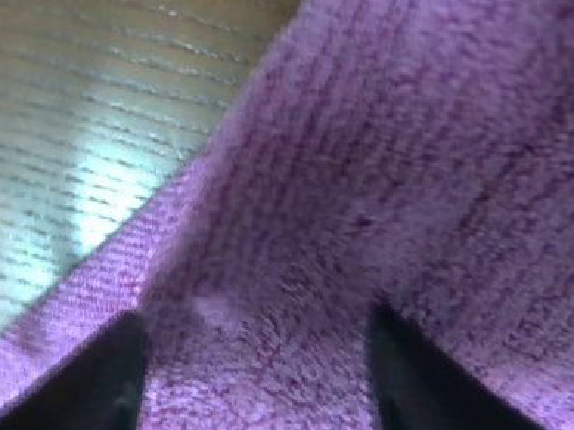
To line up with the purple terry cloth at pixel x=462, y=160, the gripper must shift right.
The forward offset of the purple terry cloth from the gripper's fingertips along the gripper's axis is 0.9 cm.
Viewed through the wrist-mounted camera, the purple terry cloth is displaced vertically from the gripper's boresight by 3.6 cm up.
